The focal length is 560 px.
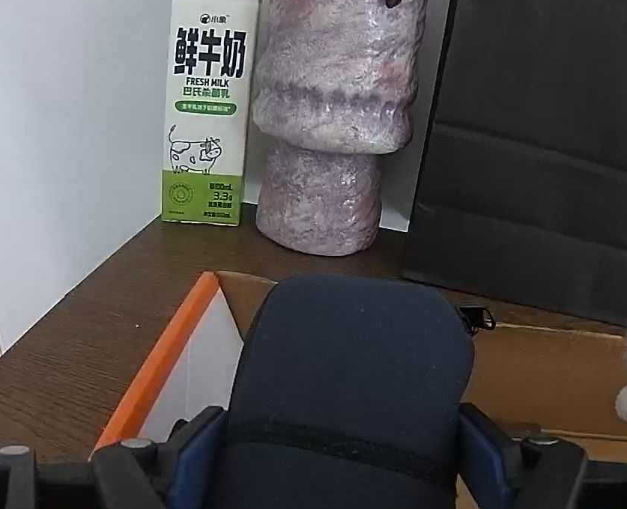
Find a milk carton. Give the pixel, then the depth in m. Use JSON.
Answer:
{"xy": [208, 99], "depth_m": 0.448}

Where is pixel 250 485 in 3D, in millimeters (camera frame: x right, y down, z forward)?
(-15, 54, 123)

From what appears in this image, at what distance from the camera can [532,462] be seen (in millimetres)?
98

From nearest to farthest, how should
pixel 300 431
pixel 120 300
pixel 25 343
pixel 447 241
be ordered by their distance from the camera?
pixel 300 431
pixel 25 343
pixel 120 300
pixel 447 241

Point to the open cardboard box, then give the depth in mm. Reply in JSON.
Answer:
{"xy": [541, 376], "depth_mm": 275}

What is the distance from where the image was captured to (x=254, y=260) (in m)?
0.451

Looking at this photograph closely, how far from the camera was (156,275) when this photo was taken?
41.1cm

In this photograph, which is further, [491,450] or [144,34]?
[144,34]

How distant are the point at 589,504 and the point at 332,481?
59mm

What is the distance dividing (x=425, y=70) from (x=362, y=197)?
0.394 ft

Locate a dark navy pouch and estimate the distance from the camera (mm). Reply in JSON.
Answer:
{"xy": [347, 376], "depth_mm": 143}

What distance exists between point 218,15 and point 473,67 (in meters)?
0.204

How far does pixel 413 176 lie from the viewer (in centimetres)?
47.8

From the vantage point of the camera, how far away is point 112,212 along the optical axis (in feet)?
2.059

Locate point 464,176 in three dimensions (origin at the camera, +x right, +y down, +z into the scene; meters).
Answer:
(0.114, -0.060, 0.410)

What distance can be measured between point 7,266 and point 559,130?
700 mm

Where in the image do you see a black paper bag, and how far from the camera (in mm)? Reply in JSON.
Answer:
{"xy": [594, 107], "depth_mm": 369}

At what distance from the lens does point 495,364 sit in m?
0.275

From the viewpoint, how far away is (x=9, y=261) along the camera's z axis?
0.701m

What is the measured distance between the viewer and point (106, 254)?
2.145ft
